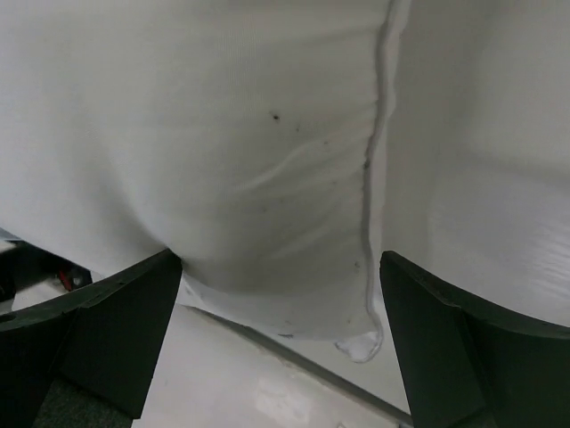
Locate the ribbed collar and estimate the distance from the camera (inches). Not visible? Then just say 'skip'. skip
